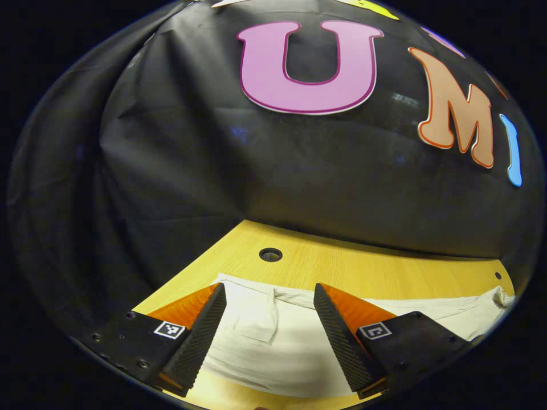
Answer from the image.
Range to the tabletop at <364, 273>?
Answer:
Roughly 334 mm from the viewpoint.
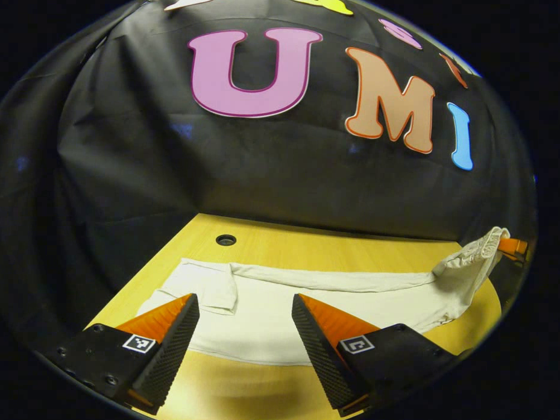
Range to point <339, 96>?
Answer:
Roughly 354 mm from the viewpoint.
